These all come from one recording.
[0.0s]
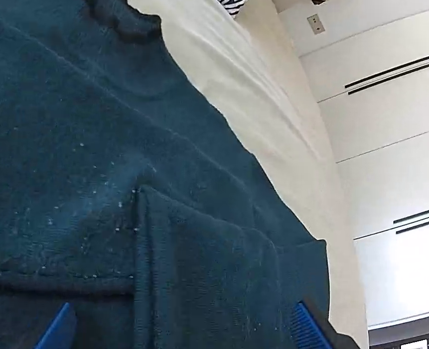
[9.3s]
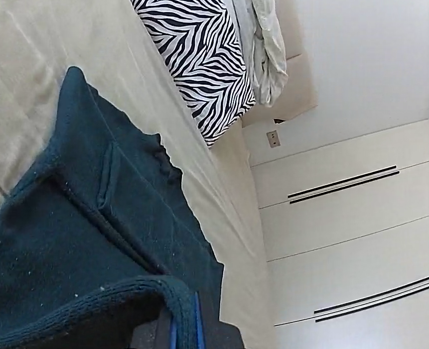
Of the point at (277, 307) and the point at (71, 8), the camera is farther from the point at (277, 307).
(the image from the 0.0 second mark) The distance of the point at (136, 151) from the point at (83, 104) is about 1.6 inches.
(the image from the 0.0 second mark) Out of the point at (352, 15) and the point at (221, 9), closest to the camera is the point at (221, 9).
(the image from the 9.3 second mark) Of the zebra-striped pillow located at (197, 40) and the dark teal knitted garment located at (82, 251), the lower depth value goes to the dark teal knitted garment.
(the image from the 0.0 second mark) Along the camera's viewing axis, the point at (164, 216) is 6.4 inches out.
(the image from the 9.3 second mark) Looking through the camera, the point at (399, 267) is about 70.7 inches away.
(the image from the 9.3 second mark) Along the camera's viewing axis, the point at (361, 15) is 72.9 inches out.
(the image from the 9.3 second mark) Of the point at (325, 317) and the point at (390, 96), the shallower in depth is the point at (325, 317).
